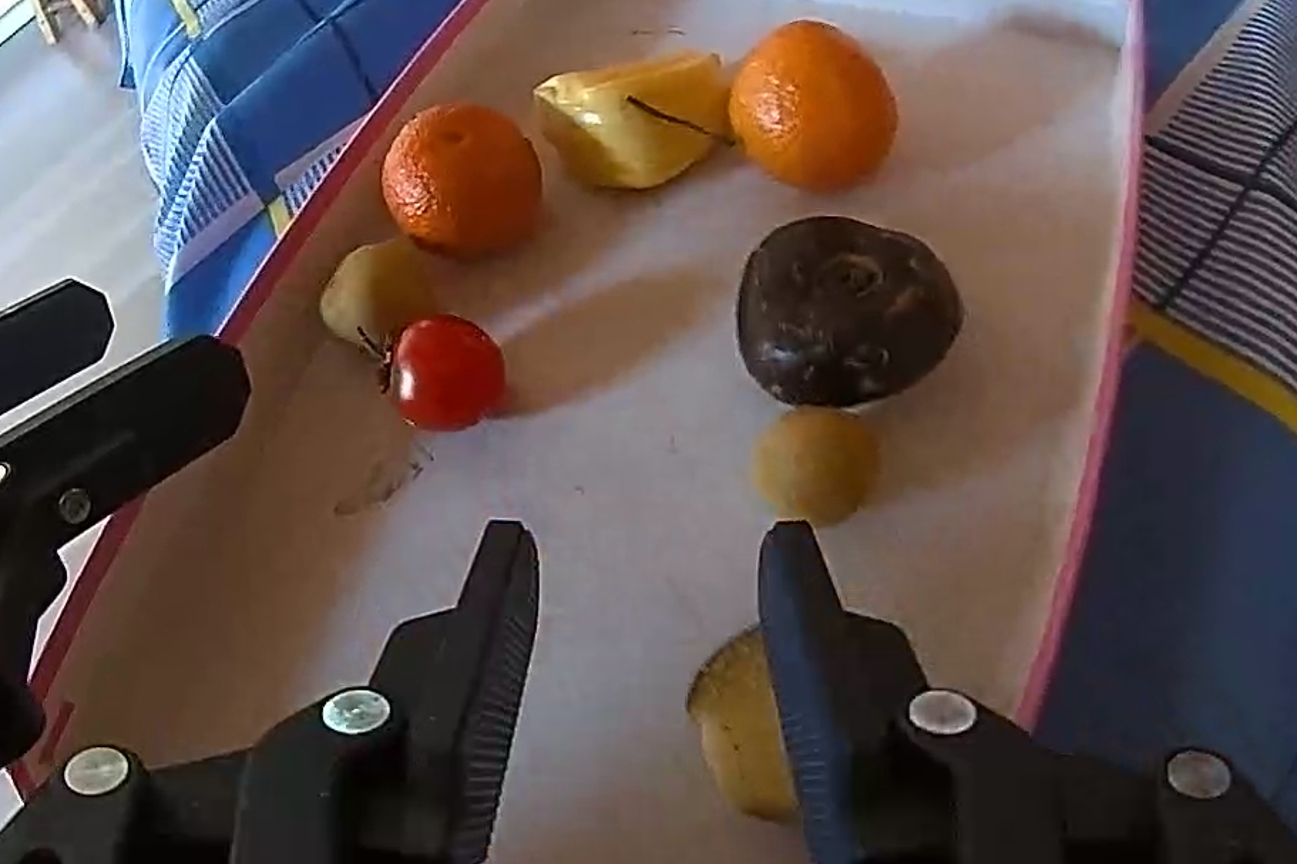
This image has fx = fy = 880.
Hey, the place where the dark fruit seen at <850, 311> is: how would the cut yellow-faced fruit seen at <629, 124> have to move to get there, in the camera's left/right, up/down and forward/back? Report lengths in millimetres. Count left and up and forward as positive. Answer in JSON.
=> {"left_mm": -43, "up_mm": -44, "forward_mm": -42}
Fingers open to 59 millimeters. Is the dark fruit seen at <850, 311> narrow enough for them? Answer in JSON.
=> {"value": true}
